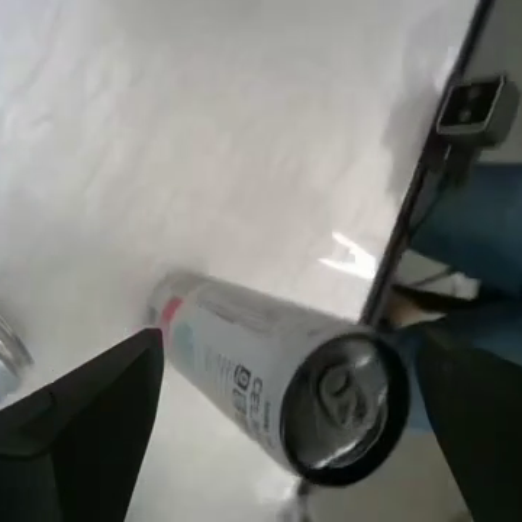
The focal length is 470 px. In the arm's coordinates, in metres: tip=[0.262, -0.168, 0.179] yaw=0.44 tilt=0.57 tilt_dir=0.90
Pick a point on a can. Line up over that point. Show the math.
Can: at (290, 348)
Where the gripper would land: (105, 270)
Offset right in the picture ≈ 0.024 m
Offset up in the picture ≈ -0.012 m
Picture right, in the arm's axes = (cos(yaw), sin(yaw)) = (cos(0.44), sin(0.44)) = (0.905, 0.426)
Picture up, in the arm's axes = (-sin(yaw), cos(yaw)) = (-0.426, 0.905)
Move = offset right × picture right + offset up × picture up = 0.024 × (0.905, 0.426) + (-0.012) × (-0.426, 0.905) = (0.027, -0.001) m
Target = tip + move = (0.262, -0.168) + (0.027, -0.001) = (0.289, -0.169) m
Length of the move = √(0.027² + (-0.001)²) = 0.027 m
Already lined up (within 0.02 m)? 0.027 ≥ 0.02, so no
